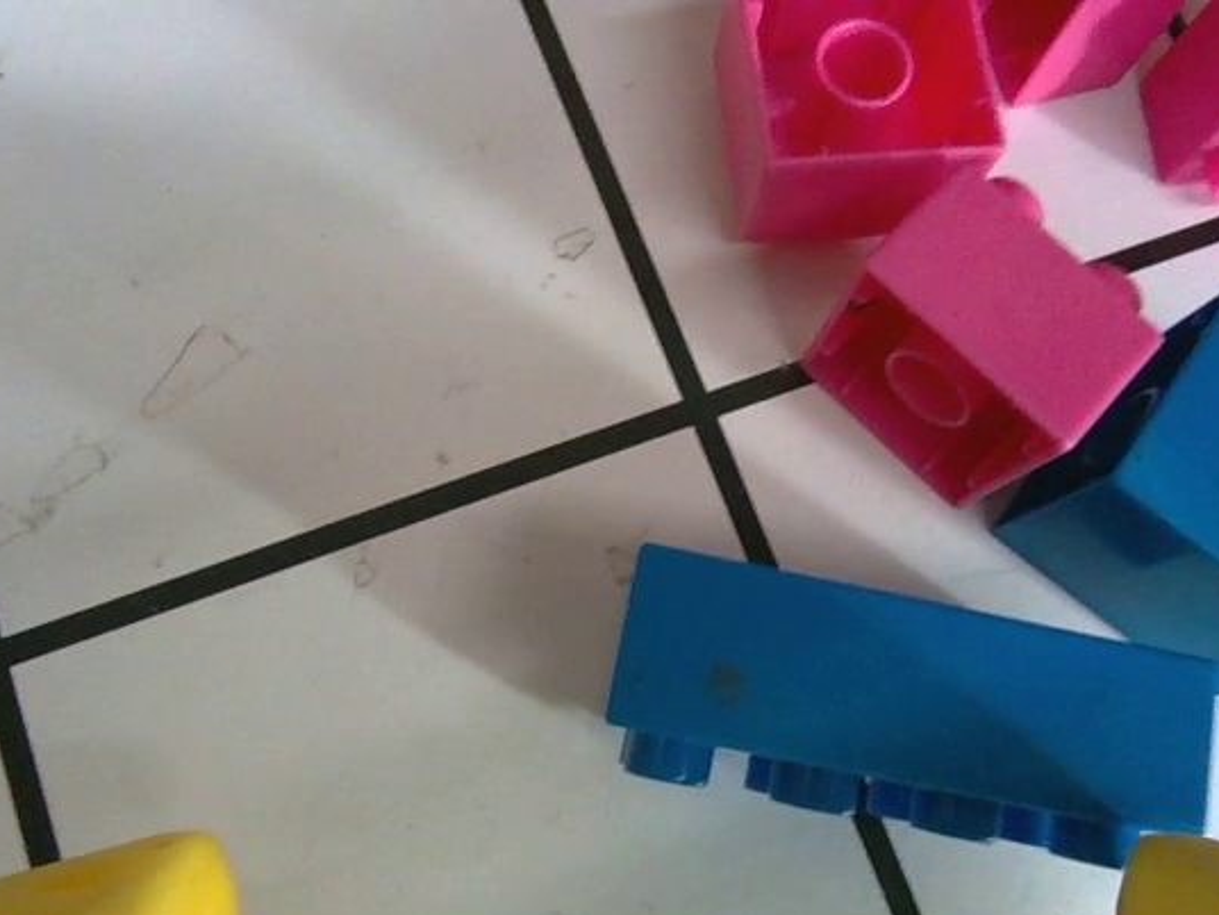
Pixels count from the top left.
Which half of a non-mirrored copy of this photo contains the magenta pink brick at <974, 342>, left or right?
right
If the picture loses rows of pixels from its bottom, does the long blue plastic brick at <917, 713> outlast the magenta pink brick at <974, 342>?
no
